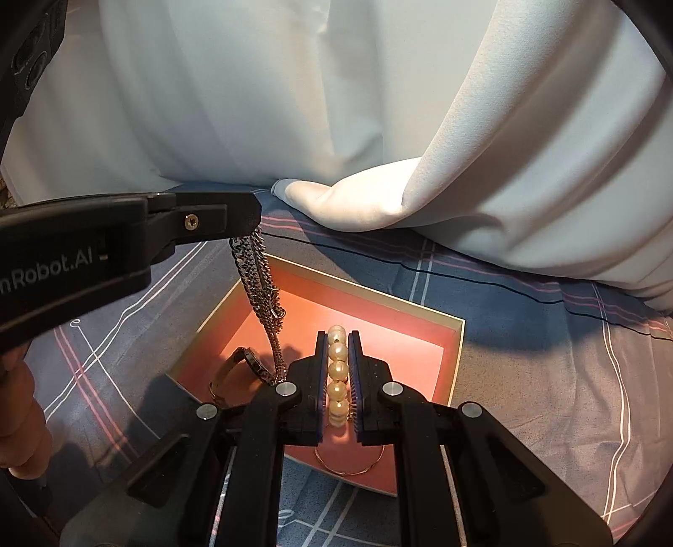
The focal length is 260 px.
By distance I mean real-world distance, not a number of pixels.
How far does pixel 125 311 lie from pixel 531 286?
532 mm

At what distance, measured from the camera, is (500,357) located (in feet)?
0.698

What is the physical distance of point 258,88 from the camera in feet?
0.803

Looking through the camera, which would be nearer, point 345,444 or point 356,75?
point 345,444

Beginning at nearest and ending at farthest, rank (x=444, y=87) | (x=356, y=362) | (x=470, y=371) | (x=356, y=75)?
(x=356, y=362)
(x=444, y=87)
(x=470, y=371)
(x=356, y=75)

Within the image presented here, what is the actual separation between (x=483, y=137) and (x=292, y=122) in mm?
259

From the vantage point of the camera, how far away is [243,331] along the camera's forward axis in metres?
0.243

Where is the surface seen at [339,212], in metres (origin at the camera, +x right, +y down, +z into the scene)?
(0.004, -0.058, 0.247)

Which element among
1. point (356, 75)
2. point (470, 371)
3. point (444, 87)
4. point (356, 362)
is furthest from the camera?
point (356, 75)

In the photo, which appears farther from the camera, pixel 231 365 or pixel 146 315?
pixel 146 315

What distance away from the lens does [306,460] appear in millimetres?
162

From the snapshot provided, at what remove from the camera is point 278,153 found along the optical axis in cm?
34.9

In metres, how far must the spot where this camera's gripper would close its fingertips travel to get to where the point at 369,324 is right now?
0.125

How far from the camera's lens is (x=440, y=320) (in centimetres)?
20.8

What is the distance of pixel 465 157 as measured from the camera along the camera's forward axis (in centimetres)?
12.1

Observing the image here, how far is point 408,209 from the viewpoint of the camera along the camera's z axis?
0.170 m

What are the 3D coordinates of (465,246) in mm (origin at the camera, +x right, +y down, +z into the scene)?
(149, -30, 271)

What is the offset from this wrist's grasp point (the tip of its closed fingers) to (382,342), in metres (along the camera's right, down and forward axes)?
(0.043, 0.030, 0.108)

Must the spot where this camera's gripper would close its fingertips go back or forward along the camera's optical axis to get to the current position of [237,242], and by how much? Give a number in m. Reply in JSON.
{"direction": "back", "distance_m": 0.023}

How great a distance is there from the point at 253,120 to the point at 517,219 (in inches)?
12.99

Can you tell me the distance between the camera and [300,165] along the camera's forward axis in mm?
361

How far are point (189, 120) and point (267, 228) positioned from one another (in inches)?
8.64

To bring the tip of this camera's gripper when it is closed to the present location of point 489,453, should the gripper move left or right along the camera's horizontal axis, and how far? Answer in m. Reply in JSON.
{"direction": "right", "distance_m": 0.037}

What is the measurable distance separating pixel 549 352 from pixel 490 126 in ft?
0.810

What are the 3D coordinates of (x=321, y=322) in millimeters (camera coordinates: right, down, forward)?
(-14, 49, 253)

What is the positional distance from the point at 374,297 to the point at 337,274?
84 millimetres

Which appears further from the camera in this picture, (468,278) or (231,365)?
(468,278)
